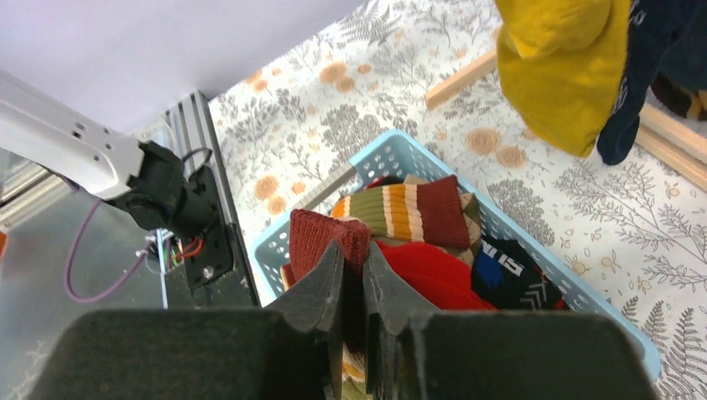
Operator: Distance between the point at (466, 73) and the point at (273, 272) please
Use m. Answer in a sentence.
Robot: distance from the point at (466, 73) to the point at (273, 272) is roughly 0.343 m
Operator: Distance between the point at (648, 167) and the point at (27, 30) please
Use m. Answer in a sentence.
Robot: distance from the point at (648, 167) to the point at (27, 30) is roughly 0.834 m
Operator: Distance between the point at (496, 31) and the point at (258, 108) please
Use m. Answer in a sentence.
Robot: distance from the point at (496, 31) to the point at (258, 108) is roughly 0.391 m
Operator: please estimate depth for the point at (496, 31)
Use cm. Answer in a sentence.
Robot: Measured from the camera, the point at (496, 31) is 50.9 cm away.
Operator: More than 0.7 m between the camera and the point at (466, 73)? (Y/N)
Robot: N
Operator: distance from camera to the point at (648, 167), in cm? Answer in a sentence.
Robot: From where the picture was taken, the point at (648, 167) is about 36.1 cm away.
